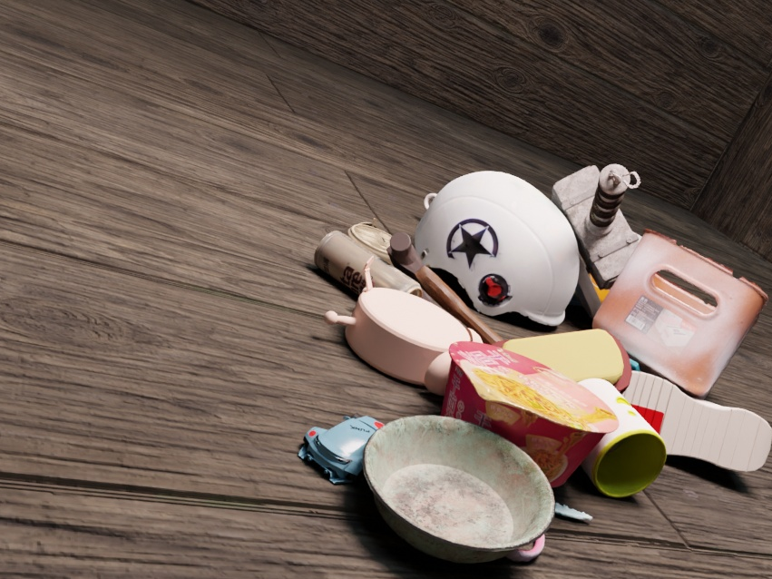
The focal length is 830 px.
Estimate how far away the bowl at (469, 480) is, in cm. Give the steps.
Edges: (370, 489), (552, 489)
True span across the view: about 14.5 cm
Span in the image = 552 - 370 = 182 px
Depth = focal length * true span / span in the image = 830 * 14.5 / 182 = 66.1 cm
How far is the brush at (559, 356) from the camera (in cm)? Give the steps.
Edges: (502, 343), (631, 373)
True span across the view: about 14.8 cm
Span in the image = sqrt((631 - 502)^2 + (373 - 343)^2) = 132 px
Depth = focal length * true span / span in the image = 830 * 14.8 / 132 = 93.1 cm
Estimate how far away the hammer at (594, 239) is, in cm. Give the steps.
Edges: (606, 166), (606, 289)
True span across the view: about 17.3 cm
Span in the image = 289 - 166 = 123 px
Depth = focal length * true span / span in the image = 830 * 17.3 / 123 = 116.7 cm
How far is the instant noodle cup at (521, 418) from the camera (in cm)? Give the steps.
Edges: (448, 350), (594, 447)
True span across the view: about 16.9 cm
Span in the image = sqrt((594 - 448)^2 + (447 - 350)^2) = 175 px
Depth = focal length * true span / span in the image = 830 * 16.9 / 175 = 80.2 cm
